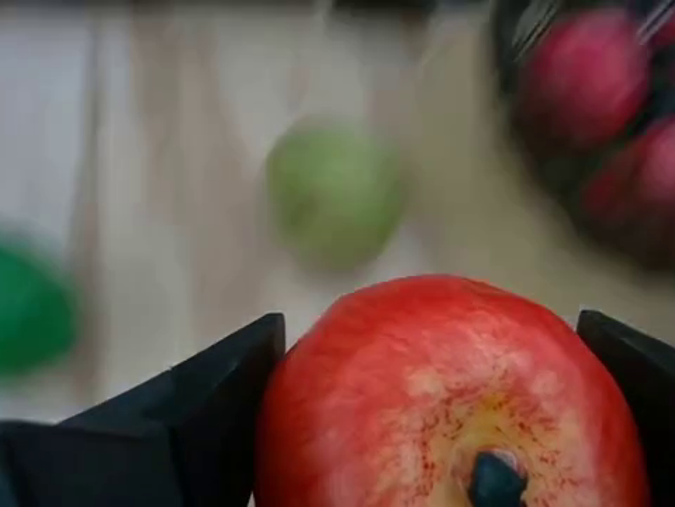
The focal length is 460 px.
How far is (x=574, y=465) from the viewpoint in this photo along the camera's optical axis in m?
0.063

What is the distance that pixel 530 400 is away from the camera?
6.7 centimetres

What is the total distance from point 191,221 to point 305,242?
72 mm

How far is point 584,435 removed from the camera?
6.5 cm

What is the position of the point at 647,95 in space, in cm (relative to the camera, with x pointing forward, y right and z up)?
(28.2, 20.6, 10.5)

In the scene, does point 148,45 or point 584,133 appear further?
point 148,45

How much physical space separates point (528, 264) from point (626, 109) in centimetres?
11.3

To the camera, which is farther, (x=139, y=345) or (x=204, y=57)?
(x=204, y=57)

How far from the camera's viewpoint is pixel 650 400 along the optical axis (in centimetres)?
7.2

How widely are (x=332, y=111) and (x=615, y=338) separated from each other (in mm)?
274

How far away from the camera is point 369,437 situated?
0.066 m

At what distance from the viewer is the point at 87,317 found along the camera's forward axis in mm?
242

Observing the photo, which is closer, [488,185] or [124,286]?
[124,286]

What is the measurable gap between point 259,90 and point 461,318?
0.291 metres

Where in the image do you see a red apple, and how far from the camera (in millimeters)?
(447,395), 68 millimeters

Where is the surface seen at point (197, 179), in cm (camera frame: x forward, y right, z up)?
(28.7, -8.4, 4.5)

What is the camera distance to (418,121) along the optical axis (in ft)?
1.089

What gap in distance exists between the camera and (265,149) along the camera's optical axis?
30.3 cm
